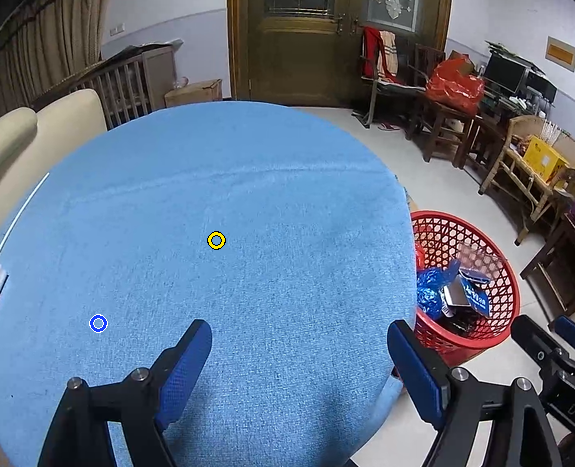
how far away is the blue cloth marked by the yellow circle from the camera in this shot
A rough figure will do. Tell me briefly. 27 cm or so.
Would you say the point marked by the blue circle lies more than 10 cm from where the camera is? yes
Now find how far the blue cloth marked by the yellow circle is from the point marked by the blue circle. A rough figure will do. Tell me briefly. 16 cm or so.
